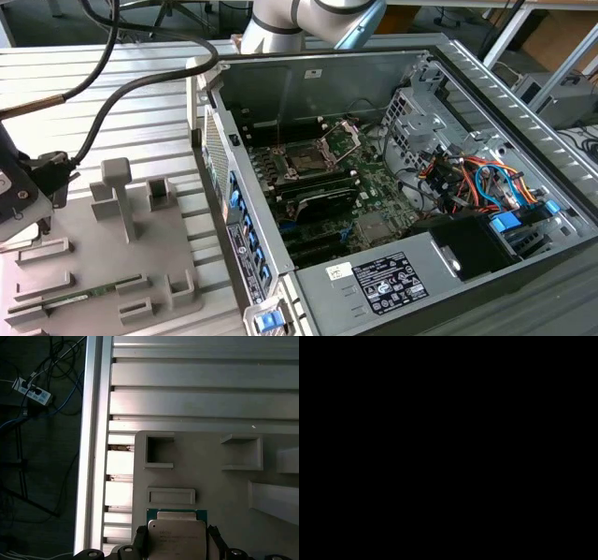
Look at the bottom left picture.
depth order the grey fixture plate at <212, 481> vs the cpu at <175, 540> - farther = the grey fixture plate
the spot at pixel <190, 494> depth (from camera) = 9.4 inches
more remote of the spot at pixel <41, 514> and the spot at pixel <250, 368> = the spot at pixel <41, 514>
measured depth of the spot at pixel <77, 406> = 45.9 inches
